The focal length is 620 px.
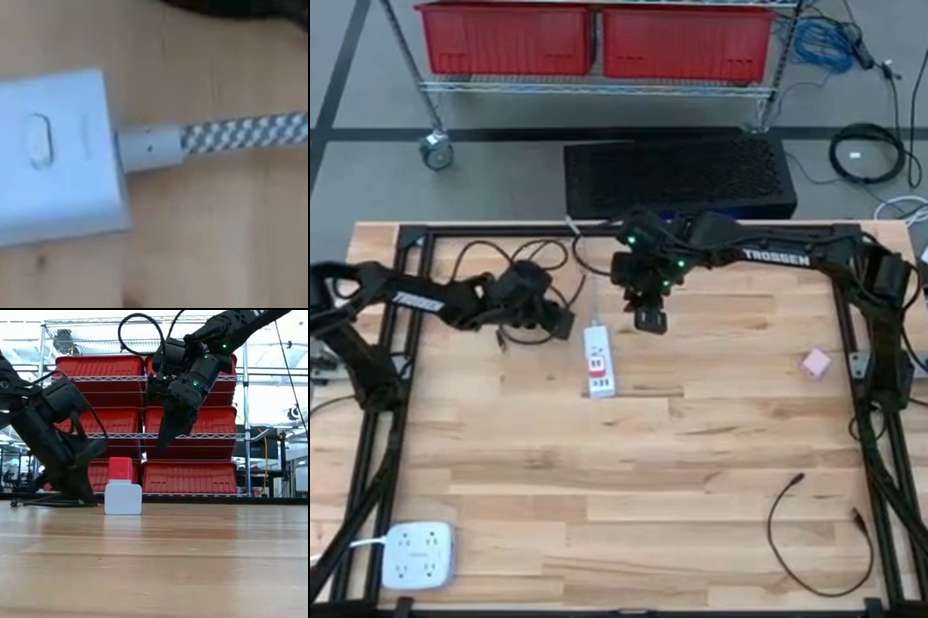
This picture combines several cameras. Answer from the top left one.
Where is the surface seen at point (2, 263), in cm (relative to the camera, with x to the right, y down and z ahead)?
(-5.5, 3.9, 21.6)

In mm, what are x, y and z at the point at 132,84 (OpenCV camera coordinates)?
(-9, -25, 235)

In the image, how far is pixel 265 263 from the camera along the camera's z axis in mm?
216

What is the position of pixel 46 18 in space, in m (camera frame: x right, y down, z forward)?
(-0.042, -0.052, 0.243)

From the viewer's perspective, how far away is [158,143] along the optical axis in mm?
201

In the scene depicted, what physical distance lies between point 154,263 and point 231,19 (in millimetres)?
96

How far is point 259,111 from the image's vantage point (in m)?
0.232

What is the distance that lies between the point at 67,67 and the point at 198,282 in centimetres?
9.4

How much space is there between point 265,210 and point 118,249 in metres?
0.054

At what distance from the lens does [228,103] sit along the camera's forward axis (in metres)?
0.233

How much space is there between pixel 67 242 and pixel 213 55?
3.47 inches

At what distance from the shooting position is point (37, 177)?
18.3 cm

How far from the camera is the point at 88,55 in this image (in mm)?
239

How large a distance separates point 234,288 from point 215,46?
0.296ft

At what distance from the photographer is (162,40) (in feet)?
0.788

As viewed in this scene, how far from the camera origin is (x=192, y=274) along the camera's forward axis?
21.5 cm

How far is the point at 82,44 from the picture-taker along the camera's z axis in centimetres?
24.0
